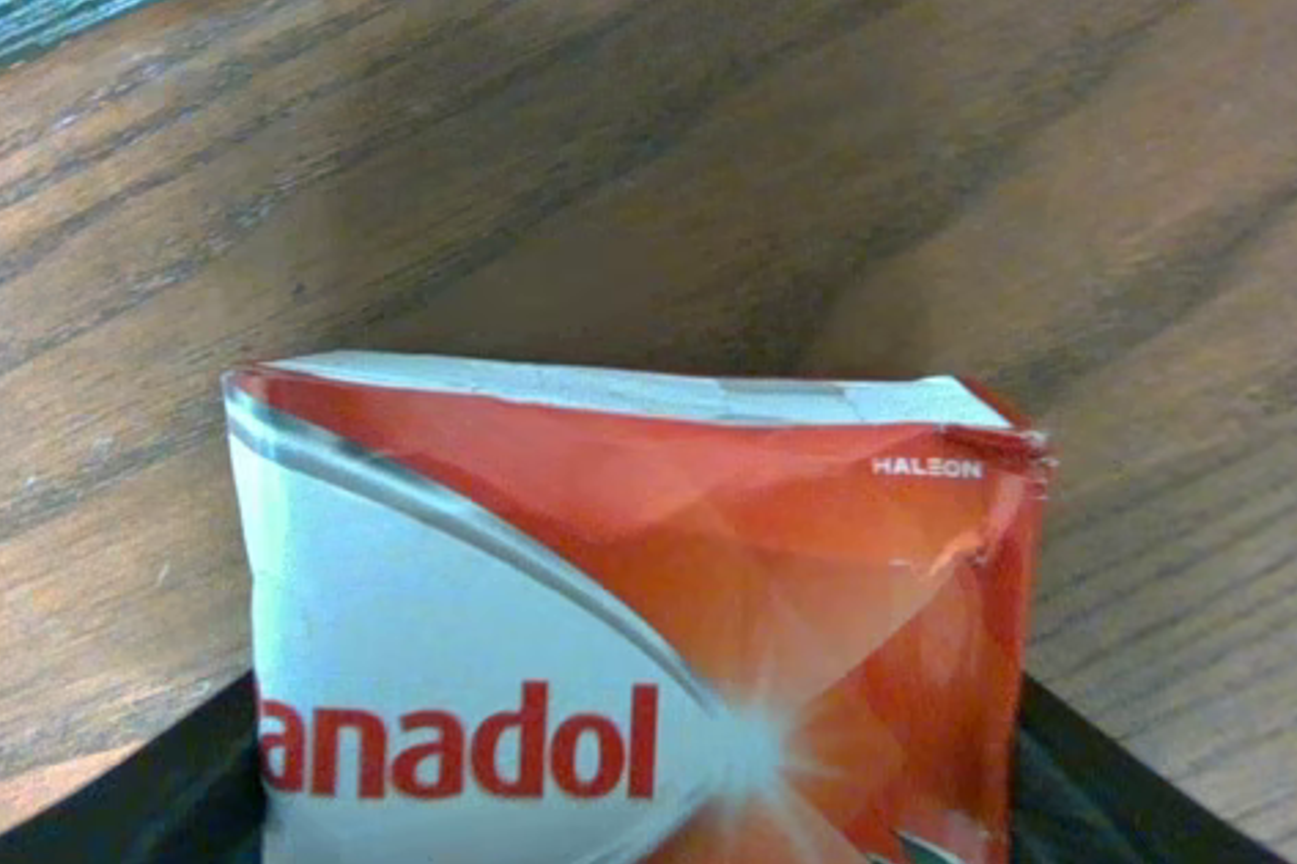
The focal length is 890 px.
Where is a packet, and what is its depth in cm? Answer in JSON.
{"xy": [637, 591], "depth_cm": 6.9}
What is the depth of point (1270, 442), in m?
0.10
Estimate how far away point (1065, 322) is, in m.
0.10
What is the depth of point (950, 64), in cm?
10.1
